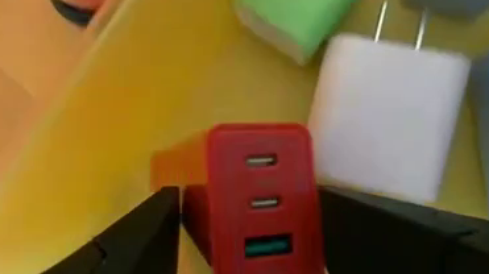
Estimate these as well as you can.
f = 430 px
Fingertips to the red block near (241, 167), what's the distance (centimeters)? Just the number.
2.1
